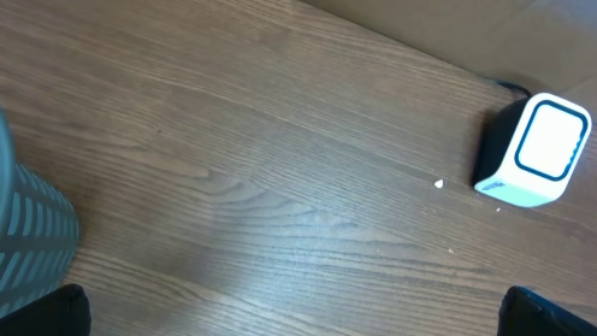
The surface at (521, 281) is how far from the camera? Roughly 19.9 inches.
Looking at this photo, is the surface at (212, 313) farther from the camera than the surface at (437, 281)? No.
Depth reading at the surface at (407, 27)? Roughly 20.1 inches.
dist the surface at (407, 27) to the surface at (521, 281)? Roughly 14.2 inches.
